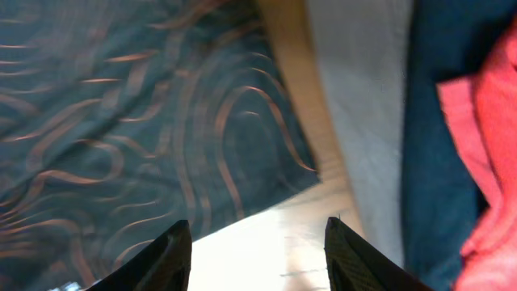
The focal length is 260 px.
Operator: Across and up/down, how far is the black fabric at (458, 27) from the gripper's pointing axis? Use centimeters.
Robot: Right by 12.4 cm, then up by 7.0 cm
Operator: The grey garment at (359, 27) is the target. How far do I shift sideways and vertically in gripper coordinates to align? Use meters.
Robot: Right by 0.073 m, then up by 0.070 m
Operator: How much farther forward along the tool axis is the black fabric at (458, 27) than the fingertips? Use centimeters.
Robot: 10.4 cm
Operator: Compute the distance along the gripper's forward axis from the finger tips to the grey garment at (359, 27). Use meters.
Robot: 0.131 m
